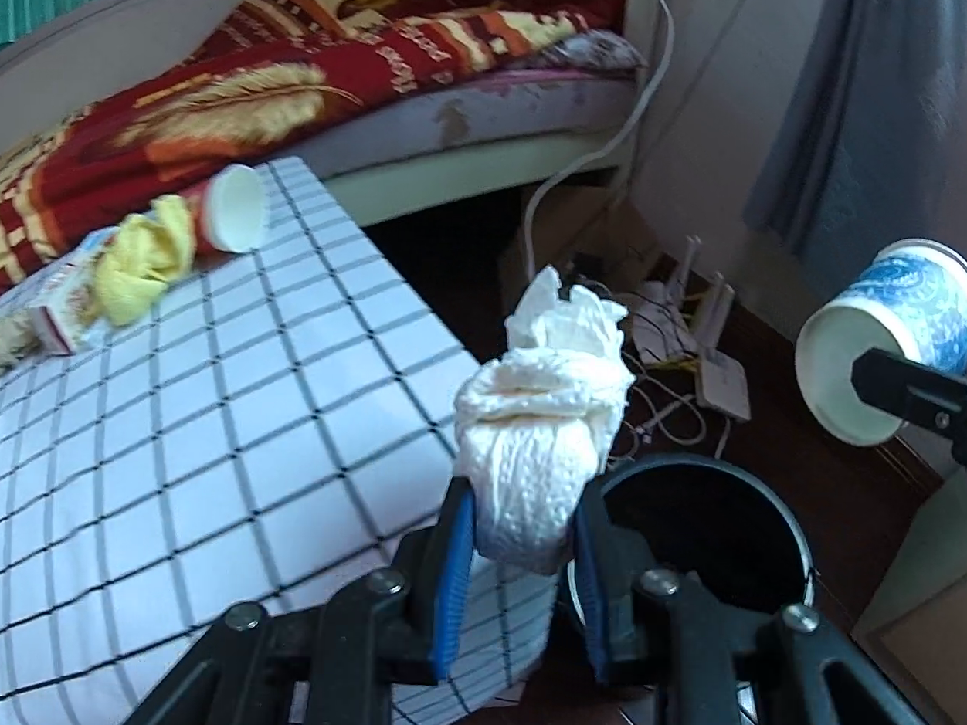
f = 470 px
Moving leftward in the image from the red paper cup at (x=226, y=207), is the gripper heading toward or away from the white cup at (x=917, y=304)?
away from
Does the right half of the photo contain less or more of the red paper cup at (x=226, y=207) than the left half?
less
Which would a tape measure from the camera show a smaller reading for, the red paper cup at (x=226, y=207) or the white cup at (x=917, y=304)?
the white cup
